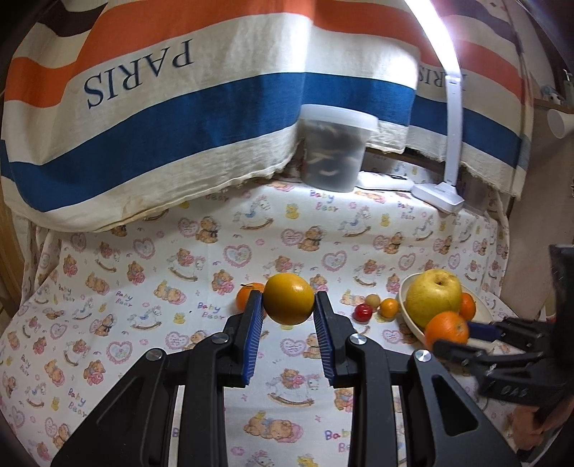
what is distance of pixel x=324, y=398 to the camera -> Estimated at 0.17 m.
what is distance of pixel x=382, y=355 to the camera -> Estimated at 0.07 m.
what is distance of pixel x=100, y=223 to the camera -> Estimated at 0.17 m.
what is distance of pixel x=311, y=221 to the camera -> Estimated at 0.27 m.
what is distance of pixel x=320, y=318 to the camera -> Estimated at 0.10 m.
what is distance of pixel x=249, y=182 to the camera -> Estimated at 0.25 m.
Quick sanity check: pixel x=169, y=97 more than 0.091 m out from the camera? (yes/no) -> yes
